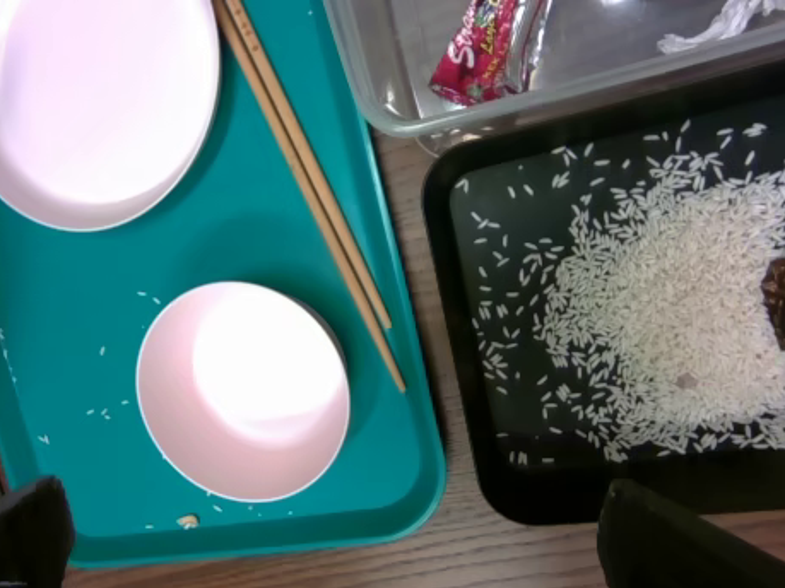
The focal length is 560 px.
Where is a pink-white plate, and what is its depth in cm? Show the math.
Position in the image: (240, 370)
Edge pixels: (243, 284), (243, 499)
Apparent size = 499 - 284 = 215 px
Actual size: about 12.5 cm
Depth = focal length * actual size / apparent size = 560 * 12.5 / 215 = 32.6 cm
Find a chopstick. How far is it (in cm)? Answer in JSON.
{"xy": [262, 94], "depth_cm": 30.3}
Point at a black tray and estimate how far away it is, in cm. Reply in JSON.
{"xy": [722, 481], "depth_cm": 27.0}
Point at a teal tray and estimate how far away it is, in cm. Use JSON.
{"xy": [47, 284], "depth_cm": 36.5}
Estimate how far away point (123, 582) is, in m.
0.39
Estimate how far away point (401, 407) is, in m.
0.31
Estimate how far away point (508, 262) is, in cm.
28.5
